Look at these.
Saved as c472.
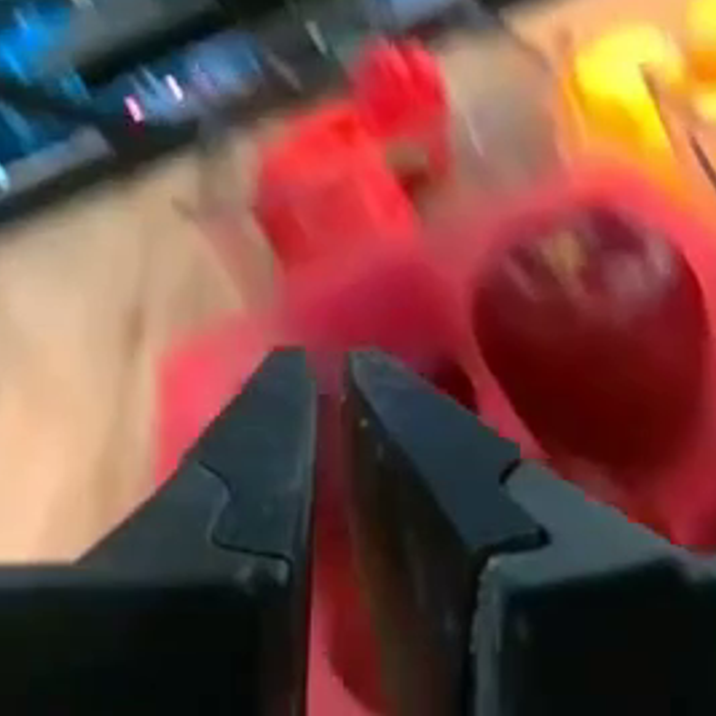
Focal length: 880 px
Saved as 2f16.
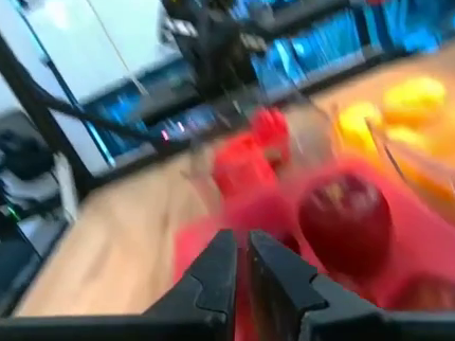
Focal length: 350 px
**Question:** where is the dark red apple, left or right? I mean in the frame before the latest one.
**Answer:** Right.

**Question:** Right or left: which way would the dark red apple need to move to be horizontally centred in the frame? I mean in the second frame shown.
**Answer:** Left.

